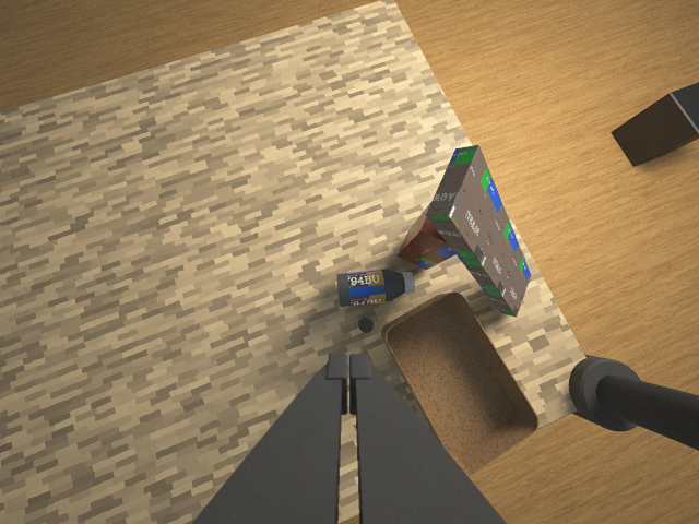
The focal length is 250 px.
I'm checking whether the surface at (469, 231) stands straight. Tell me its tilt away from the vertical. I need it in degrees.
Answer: approx. 45 degrees
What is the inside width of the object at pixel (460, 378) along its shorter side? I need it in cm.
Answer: approx. 11.5 cm
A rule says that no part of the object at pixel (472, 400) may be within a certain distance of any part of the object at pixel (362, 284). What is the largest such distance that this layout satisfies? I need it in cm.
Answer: approx. 2.1 cm
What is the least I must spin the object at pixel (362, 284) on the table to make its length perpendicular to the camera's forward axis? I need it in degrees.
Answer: approx. 6 degrees
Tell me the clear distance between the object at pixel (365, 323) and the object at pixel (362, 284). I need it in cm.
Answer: approx. 1.9 cm
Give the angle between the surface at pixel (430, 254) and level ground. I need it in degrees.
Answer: approx. 90 degrees
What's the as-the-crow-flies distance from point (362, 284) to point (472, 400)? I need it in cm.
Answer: approx. 22.1 cm
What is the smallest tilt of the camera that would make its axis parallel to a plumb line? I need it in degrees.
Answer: approx. 11 degrees
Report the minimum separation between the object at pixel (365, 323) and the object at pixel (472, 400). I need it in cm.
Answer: approx. 1.5 cm
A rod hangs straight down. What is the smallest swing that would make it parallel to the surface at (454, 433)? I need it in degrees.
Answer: approx. 90 degrees
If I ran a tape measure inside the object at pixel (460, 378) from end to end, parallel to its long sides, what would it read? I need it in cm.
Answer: approx. 18.6 cm
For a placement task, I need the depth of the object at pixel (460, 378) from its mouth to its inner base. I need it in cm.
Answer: approx. 4.1 cm
